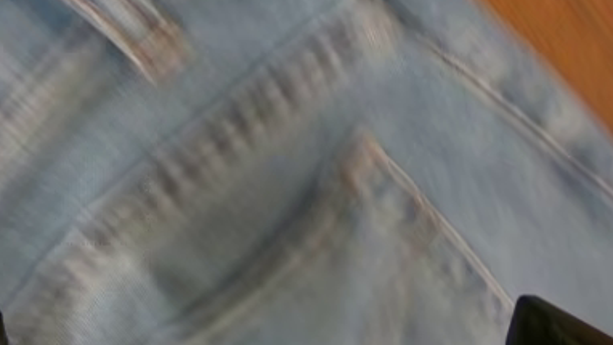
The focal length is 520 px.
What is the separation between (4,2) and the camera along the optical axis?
130mm

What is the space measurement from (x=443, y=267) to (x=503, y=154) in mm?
45

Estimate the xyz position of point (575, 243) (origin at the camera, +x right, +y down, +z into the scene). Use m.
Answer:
(0.101, 0.026, 0.208)

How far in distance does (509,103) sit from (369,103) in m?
0.052

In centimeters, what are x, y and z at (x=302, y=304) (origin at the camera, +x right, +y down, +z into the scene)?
(-0.2, 4.4, 17.9)

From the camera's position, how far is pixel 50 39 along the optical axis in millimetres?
136

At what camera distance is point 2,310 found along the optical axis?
150 millimetres

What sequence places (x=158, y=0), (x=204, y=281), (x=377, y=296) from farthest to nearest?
(x=377, y=296) > (x=204, y=281) > (x=158, y=0)

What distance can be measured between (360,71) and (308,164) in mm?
34

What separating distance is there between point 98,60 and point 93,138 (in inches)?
0.90

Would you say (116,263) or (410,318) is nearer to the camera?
(116,263)

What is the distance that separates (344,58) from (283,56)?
2.0cm

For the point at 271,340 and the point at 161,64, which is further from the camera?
the point at 271,340

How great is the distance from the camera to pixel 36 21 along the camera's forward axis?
5.26 inches

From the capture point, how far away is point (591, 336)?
8.1cm

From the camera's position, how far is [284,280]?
17.5 centimetres

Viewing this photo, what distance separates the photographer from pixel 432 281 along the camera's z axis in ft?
0.631

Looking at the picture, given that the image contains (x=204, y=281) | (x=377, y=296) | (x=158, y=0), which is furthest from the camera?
(x=377, y=296)

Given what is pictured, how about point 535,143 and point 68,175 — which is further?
point 535,143

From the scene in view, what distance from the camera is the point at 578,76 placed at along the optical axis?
189 millimetres

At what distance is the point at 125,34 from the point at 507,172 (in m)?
0.137

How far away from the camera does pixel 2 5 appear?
0.427ft

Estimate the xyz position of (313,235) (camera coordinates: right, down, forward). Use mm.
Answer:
(2, 20, 174)
